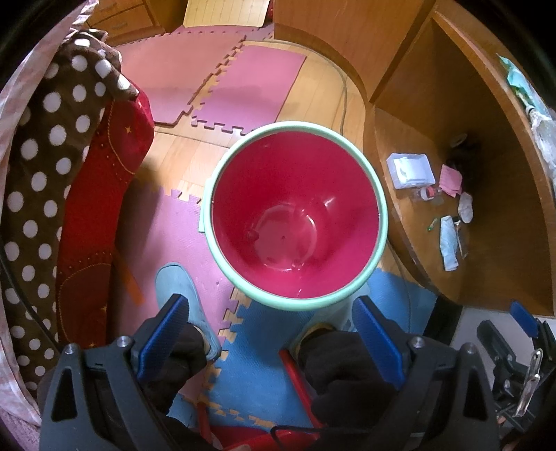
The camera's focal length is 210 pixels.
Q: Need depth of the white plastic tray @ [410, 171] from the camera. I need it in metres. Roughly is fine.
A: The white plastic tray @ [410, 171] sits about 0.37 m away.
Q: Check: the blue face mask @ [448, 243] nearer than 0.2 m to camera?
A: Nope.
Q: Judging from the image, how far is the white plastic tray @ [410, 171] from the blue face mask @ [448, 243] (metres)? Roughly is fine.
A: I'd say 0.18 m.
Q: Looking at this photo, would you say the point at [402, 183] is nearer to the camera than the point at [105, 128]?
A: Nope.
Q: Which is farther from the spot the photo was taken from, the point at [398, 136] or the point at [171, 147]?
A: The point at [171, 147] is deeper.
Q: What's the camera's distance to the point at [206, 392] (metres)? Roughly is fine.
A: It's about 0.44 m away.
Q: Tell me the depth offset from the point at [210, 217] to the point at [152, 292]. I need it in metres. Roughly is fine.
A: by 0.22 m
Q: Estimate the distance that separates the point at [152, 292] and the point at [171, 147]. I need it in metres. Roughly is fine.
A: Close to 0.40 m.
